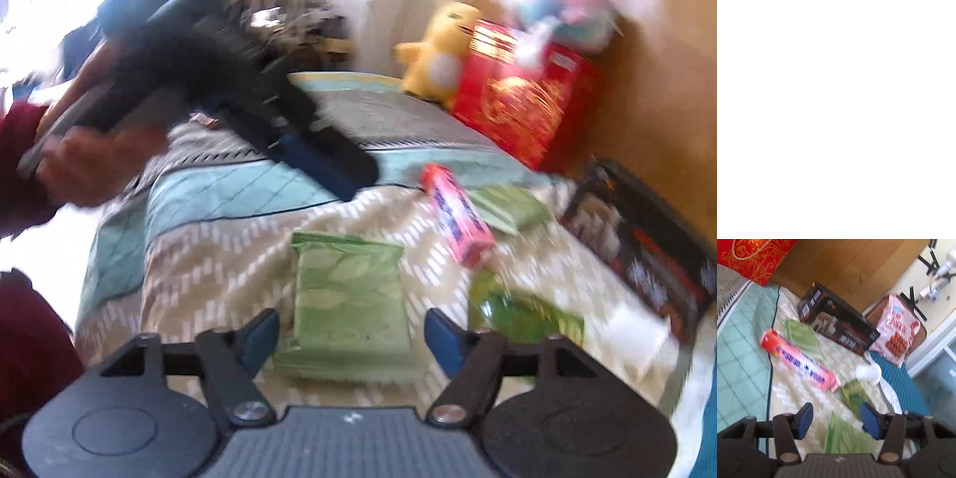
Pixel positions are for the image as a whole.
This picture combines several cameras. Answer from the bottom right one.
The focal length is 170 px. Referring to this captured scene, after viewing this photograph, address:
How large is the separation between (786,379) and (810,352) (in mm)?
70

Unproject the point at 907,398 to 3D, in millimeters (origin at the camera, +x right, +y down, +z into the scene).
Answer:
(221, 124, 488)

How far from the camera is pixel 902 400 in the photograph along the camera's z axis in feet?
1.486

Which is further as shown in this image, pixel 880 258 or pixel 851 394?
pixel 880 258

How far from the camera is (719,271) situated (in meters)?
0.260

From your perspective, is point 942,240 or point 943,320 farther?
point 943,320

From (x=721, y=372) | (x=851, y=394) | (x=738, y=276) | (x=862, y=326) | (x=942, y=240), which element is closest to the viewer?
(x=721, y=372)

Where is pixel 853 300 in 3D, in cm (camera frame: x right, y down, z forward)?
(5.9, -21.2, 59.5)

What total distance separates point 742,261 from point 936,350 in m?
0.882

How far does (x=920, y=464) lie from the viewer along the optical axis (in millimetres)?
49

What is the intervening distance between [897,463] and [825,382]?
19.0cm

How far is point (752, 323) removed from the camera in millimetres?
220

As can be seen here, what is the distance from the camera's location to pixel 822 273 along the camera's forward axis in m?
0.500

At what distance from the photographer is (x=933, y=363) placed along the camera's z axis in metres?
0.762

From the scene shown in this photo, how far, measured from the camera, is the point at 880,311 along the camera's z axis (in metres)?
0.623

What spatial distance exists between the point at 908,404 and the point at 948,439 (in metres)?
0.442

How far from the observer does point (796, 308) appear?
1.326 ft
